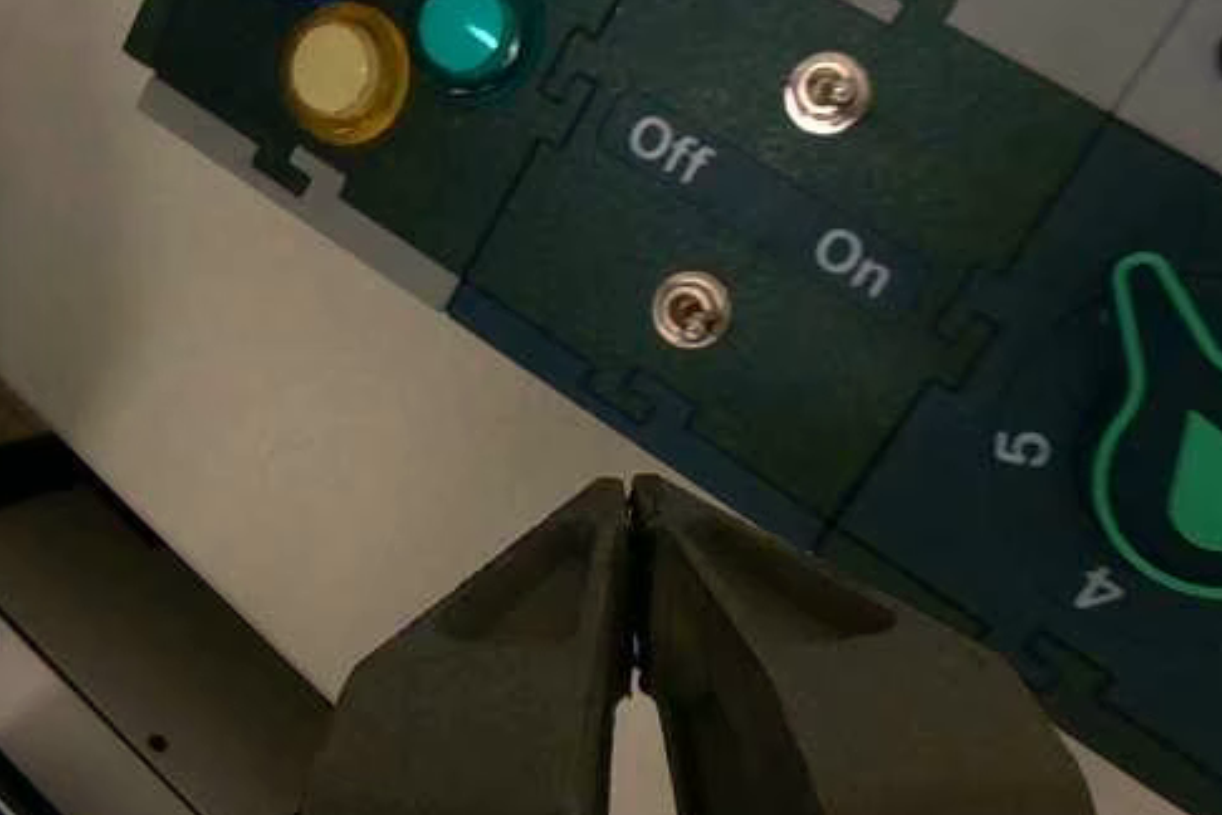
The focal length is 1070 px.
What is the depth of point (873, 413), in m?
0.22
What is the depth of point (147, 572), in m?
0.57
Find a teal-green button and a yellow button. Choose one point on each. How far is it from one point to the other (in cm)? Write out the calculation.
Teal-green button: pixel (468, 26), depth ≈ 23.3 cm
Yellow button: pixel (343, 66), depth ≈ 24.3 cm
Difference in the image plane ≈ 3.0 cm
Depth difference = 24.3 - 23.3 = 1.0 cm
Distance = √(difference in the image plane² + depth difference²) = √(3.0² + 1.0²) = 3.2 cm
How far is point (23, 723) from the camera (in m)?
0.47
